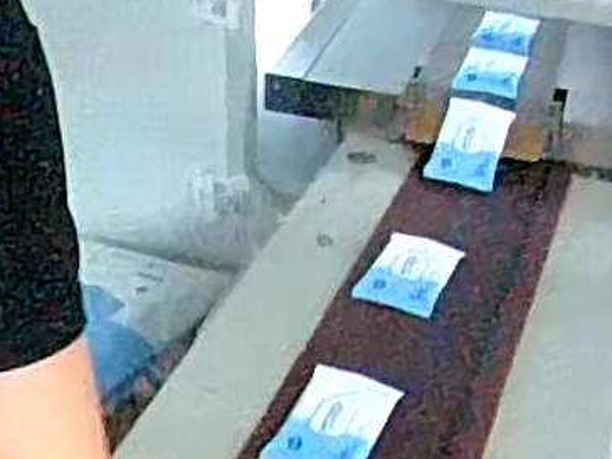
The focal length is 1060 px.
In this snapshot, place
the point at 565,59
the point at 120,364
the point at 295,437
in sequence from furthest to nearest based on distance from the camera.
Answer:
the point at 565,59, the point at 120,364, the point at 295,437

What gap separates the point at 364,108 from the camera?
188.3cm

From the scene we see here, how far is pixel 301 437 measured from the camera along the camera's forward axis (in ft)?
3.377

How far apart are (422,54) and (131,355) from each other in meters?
0.817

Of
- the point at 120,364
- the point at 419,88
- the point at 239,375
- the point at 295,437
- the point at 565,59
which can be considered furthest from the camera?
the point at 565,59

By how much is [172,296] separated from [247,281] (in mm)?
380

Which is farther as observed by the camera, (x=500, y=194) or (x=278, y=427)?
(x=500, y=194)

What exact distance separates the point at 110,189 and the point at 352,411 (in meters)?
0.982

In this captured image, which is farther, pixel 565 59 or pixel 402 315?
pixel 565 59

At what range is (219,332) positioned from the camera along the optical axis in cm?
123.6

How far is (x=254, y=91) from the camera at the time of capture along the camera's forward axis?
1.835 meters

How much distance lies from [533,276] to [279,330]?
422 millimetres

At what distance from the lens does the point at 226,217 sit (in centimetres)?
192.8

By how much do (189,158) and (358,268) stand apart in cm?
60.8

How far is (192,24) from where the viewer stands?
70.30 inches

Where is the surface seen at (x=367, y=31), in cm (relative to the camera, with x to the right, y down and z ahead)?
(12.6, -40.7, 217.7)

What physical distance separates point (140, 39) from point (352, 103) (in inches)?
15.12

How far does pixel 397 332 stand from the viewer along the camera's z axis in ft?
4.049

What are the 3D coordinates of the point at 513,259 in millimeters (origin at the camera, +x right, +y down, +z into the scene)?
(296, 43, 1502)

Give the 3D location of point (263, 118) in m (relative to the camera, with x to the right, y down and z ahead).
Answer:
(-0.078, -0.203, 1.950)

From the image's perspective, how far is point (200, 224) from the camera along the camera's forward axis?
192.8cm

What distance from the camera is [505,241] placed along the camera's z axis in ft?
5.046
